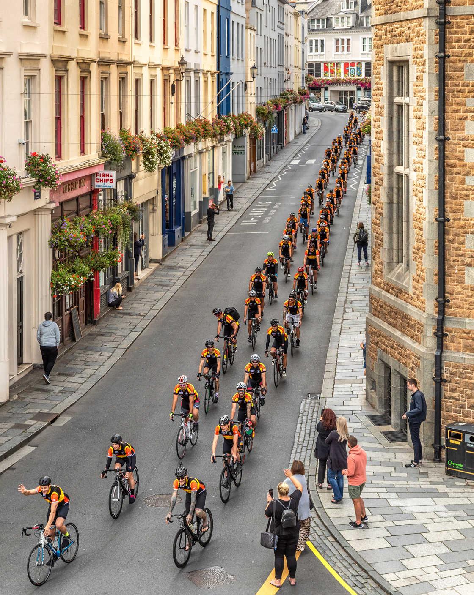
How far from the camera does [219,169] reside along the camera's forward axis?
170 feet

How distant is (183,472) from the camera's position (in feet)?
42.6

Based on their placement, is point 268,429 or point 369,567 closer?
point 369,567

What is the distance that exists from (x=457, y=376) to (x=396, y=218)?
3.96 metres

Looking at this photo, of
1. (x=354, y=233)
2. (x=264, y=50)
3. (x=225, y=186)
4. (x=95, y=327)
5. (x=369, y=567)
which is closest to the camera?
(x=369, y=567)

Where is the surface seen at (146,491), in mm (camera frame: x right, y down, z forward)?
(-1597, 3414, 15805)

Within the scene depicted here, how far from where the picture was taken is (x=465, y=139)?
54.5ft

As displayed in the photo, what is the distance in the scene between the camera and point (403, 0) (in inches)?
692

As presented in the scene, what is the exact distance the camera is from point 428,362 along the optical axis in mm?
17297

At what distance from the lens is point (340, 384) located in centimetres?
2186

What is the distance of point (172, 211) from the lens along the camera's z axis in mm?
39656

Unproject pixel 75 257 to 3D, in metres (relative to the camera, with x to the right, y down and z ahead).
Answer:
(-4.58, -1.15, 25.48)

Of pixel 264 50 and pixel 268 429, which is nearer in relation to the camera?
pixel 268 429

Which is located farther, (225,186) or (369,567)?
(225,186)

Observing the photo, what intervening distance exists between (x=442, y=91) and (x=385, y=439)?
697 centimetres

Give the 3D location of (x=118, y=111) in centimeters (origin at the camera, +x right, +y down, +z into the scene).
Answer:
(-396, -623, 3000)

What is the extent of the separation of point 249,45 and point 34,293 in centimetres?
4378

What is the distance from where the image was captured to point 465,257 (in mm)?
16875

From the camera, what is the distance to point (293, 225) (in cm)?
3684

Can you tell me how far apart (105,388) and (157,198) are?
50.6 ft

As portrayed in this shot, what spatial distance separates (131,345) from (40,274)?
390 centimetres

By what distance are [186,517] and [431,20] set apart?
396 inches

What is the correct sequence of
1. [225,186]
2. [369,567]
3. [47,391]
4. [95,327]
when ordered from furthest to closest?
1. [225,186]
2. [95,327]
3. [47,391]
4. [369,567]
